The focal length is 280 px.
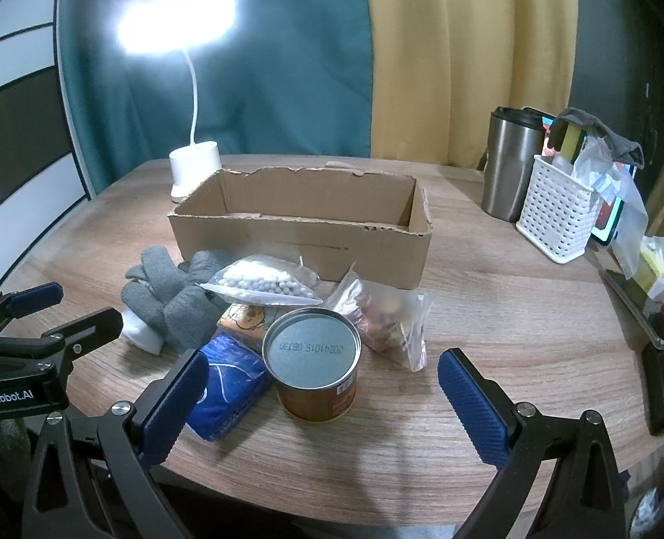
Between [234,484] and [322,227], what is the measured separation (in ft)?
0.669

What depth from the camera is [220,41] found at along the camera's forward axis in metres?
0.380

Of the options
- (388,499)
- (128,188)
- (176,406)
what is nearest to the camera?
(176,406)

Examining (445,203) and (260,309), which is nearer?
(260,309)

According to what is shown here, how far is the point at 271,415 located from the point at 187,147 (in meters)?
0.451

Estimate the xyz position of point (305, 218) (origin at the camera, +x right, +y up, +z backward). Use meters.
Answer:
(-0.034, 0.065, -0.353)

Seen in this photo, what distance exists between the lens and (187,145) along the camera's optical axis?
0.562m

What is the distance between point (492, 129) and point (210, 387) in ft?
1.461

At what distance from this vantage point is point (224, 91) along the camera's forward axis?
46.4 centimetres

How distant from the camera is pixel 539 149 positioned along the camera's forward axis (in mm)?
279

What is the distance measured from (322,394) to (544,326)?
237 millimetres

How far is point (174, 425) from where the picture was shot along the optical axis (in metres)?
0.070

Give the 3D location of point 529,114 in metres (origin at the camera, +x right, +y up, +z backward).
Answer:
(0.277, 0.214, -0.270)

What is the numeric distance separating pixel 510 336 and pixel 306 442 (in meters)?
0.198

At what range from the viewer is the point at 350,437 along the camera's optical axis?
0.161m

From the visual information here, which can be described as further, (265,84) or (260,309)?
(265,84)

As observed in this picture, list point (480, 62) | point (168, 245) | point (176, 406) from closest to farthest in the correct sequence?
point (176, 406) → point (168, 245) → point (480, 62)

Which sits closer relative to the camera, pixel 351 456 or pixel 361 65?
pixel 351 456

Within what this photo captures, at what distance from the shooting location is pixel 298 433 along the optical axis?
16.2cm

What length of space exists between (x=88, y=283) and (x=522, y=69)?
32.70 inches

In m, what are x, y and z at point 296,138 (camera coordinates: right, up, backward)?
(-0.073, 0.276, -0.538)

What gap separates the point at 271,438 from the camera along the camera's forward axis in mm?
158

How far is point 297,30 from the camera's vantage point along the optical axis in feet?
1.199
